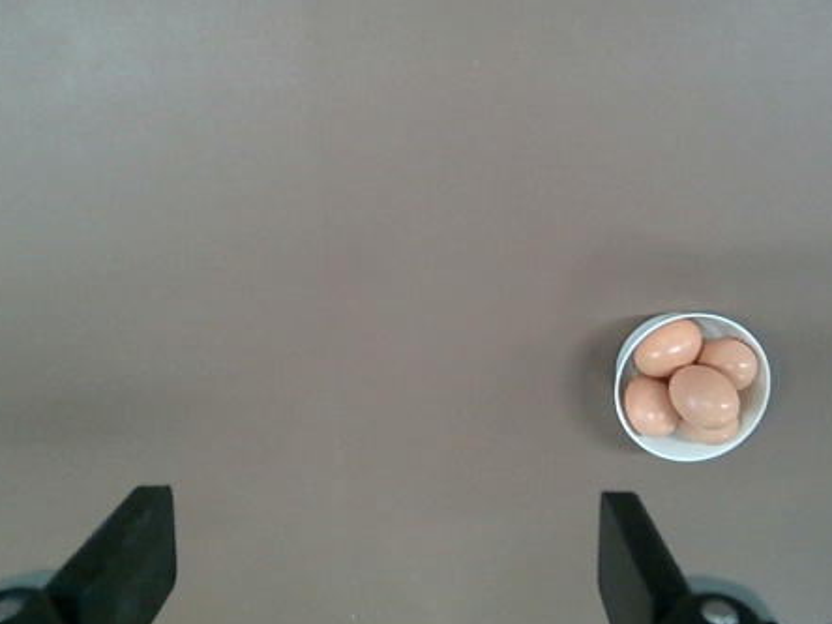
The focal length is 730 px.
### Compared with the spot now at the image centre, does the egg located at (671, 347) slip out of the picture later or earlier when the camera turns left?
earlier

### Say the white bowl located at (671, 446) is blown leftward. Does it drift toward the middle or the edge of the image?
the middle

